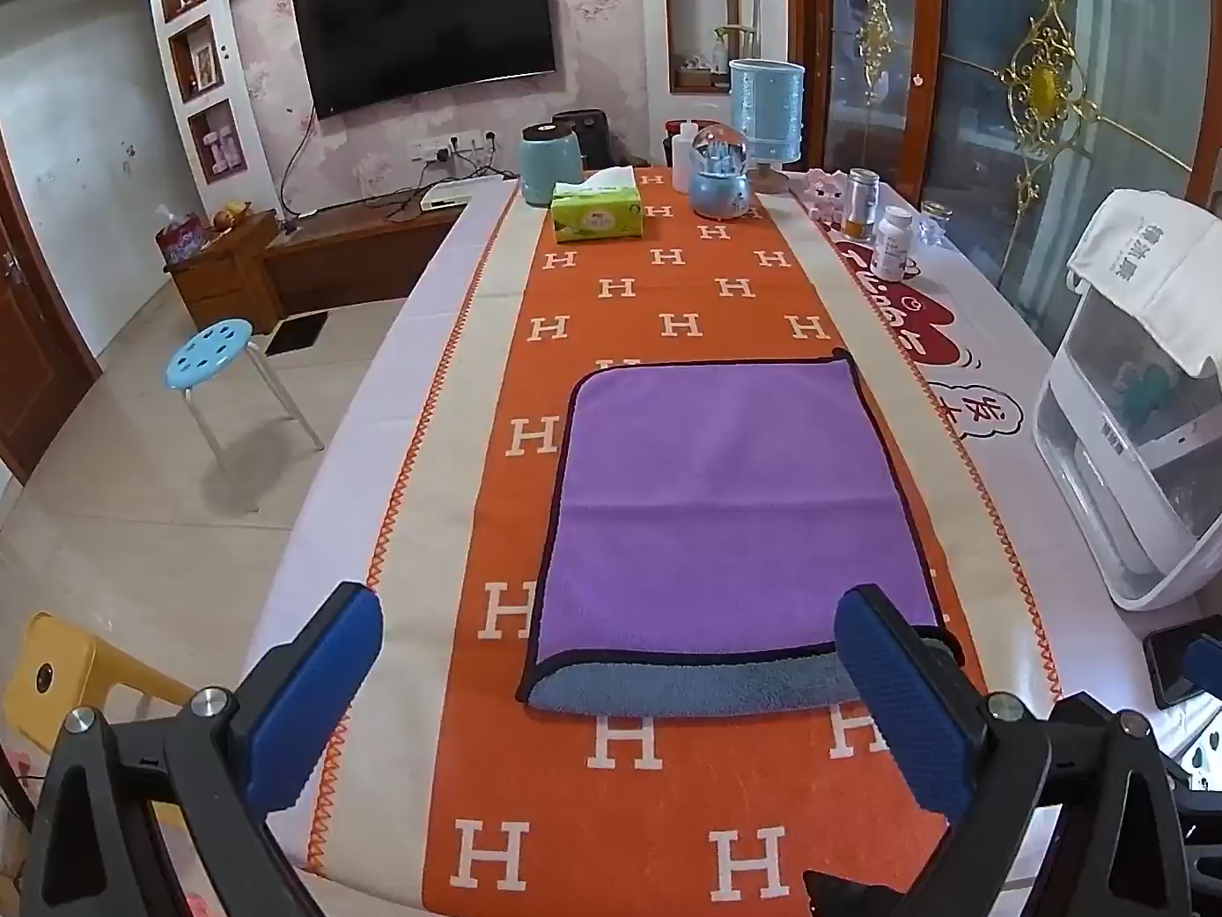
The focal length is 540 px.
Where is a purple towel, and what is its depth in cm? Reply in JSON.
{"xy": [720, 504], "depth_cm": 42.0}
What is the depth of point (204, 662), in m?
1.082
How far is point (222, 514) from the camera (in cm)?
144.5
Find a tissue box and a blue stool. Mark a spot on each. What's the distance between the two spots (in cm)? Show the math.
Tissue box: at (588, 210), depth ≈ 75.0 cm
Blue stool: at (211, 349), depth ≈ 124.0 cm
Offset in the image plane ≈ 109.7 cm
Depth offset = 124.0 − 75.0 = 49.0 cm
Distance = √(offset in the image plane² + depth offset²) = √(109.7² + 49.0²) = 120.1 cm
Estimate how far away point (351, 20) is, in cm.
160.7
